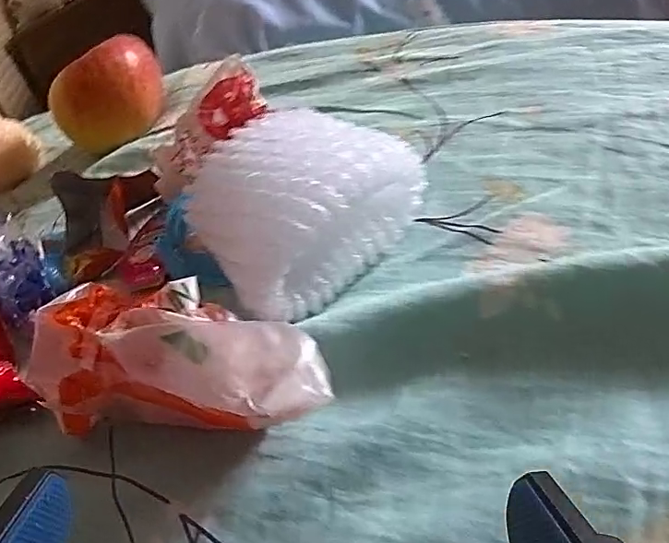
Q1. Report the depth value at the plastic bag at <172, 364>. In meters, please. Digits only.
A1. 0.158

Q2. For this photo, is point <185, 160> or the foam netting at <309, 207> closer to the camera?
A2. foam netting at <309, 207>

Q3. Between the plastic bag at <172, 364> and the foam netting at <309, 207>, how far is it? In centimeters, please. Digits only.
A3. 6.4

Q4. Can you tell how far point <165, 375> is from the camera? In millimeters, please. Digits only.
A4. 159

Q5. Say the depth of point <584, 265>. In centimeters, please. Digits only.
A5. 16.9

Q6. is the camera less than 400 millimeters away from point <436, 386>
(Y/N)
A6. Y.

